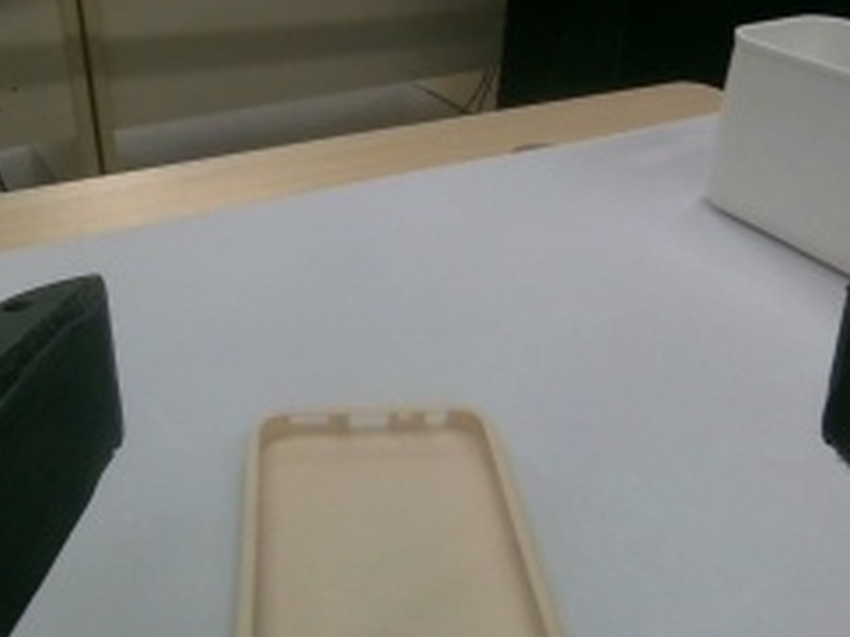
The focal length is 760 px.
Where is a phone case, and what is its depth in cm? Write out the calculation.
Location: (397, 547)
Endpoints: (243, 540), (529, 540)
Size in pixels = 529 - 243 = 286 px
Physical size ≈ 8.3 cm
Distance from the camera = focal length × physical size / size in pixels = 760 × 8.3 / 286 = 22.1 cm
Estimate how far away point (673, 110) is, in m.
0.606
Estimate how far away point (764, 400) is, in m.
0.287
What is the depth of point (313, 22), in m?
1.583
